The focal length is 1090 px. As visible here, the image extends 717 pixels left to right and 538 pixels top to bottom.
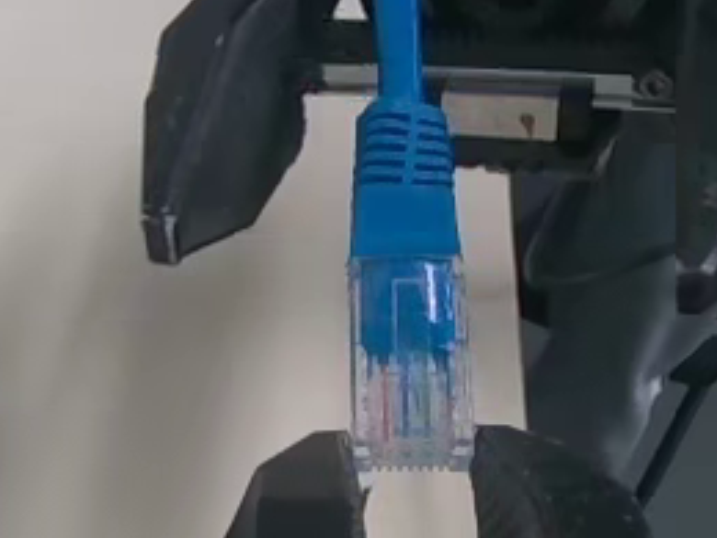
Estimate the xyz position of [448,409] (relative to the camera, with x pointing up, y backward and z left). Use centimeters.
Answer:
(-1.3, -10.0, -0.8)

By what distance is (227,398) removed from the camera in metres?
0.31

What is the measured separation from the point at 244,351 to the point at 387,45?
20.4 cm

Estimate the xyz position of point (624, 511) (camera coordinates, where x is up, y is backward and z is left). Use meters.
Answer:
(-0.017, -0.077, -0.019)

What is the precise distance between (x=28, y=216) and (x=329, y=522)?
27.5 cm

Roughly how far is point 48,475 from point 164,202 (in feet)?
0.50

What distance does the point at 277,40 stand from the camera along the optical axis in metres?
0.17

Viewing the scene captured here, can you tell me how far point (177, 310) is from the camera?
1.074 feet

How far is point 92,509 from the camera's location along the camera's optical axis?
0.26 m

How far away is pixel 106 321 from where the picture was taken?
0.31 meters

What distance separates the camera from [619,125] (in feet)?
0.63

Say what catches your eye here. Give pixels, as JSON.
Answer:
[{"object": "blue cable", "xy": [384, 31]}]

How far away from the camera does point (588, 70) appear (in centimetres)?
18.6

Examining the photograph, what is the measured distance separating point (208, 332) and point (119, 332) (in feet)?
0.09

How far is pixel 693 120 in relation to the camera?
144 millimetres
